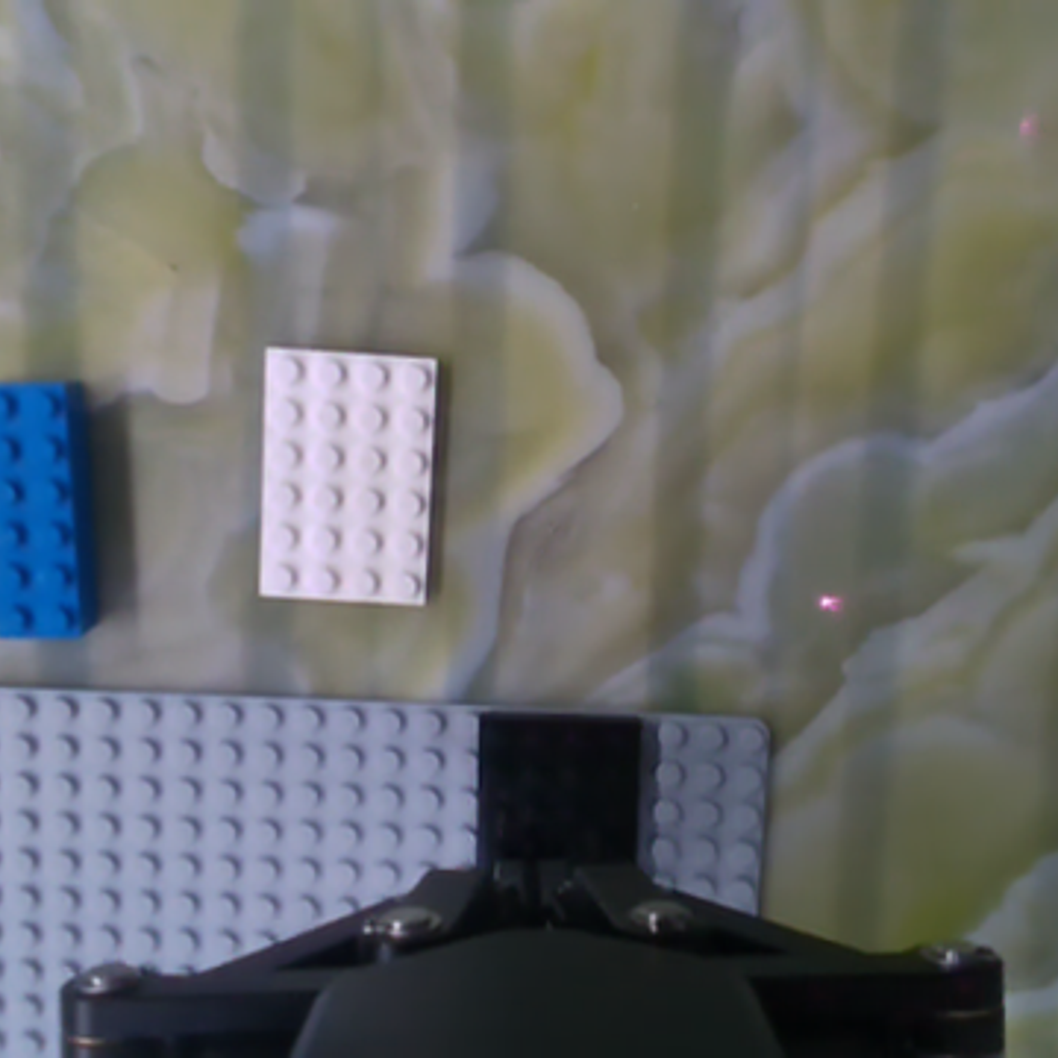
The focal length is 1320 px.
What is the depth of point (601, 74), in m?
0.243
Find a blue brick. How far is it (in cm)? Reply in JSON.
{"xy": [36, 454], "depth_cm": 24.3}
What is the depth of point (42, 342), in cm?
25.1
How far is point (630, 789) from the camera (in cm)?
26.1
